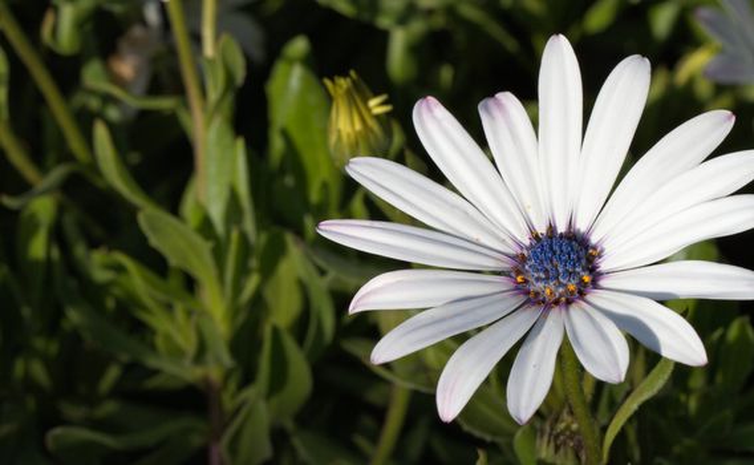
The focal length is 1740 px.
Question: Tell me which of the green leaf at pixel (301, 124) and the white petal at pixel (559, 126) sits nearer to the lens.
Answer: the white petal

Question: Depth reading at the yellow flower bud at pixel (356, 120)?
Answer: 10.9 inches

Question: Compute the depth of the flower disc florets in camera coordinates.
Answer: 10.1 inches

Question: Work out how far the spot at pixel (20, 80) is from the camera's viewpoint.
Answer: 15.1 inches

